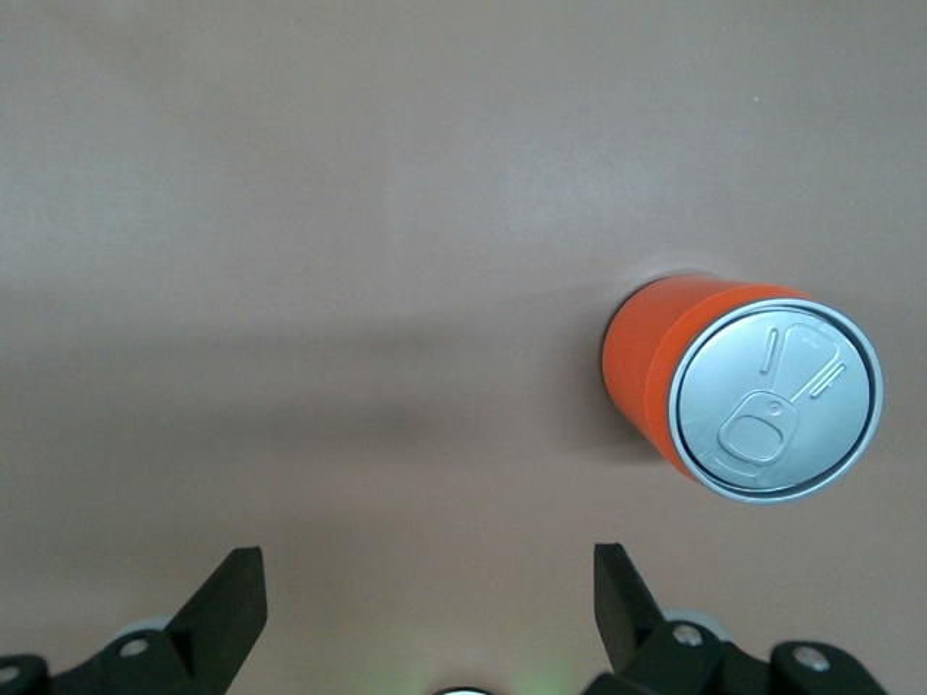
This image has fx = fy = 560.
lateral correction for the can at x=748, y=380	right
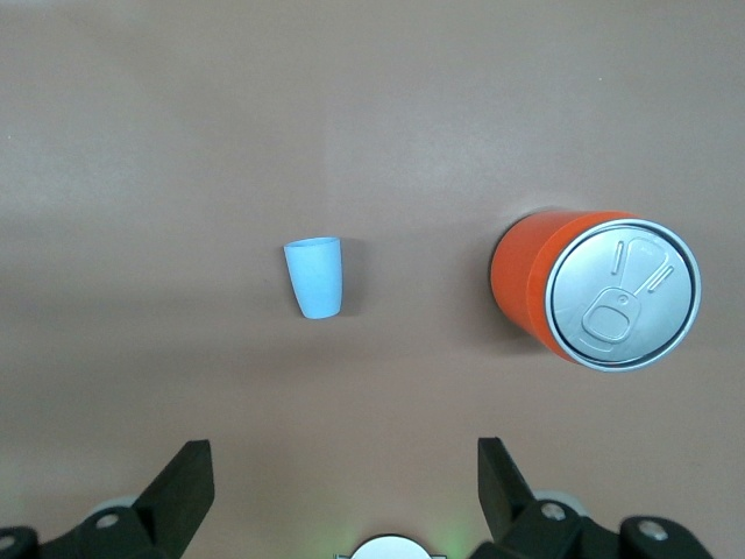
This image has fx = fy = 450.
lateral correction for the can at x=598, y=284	right
